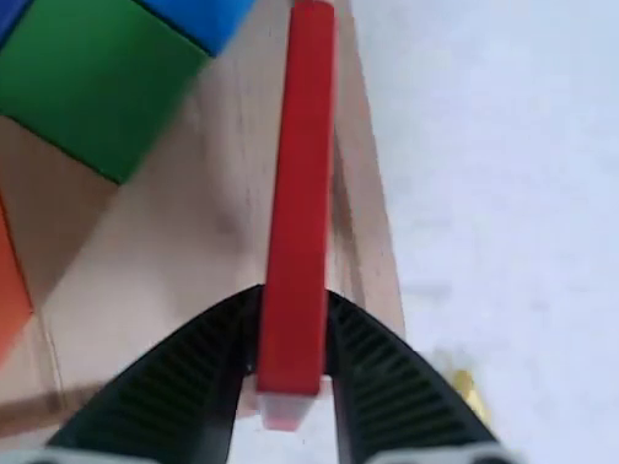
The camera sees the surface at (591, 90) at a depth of 15.8 cm.
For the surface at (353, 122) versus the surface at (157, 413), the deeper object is the surface at (353, 122).
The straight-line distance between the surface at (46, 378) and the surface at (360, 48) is 11.2 cm.
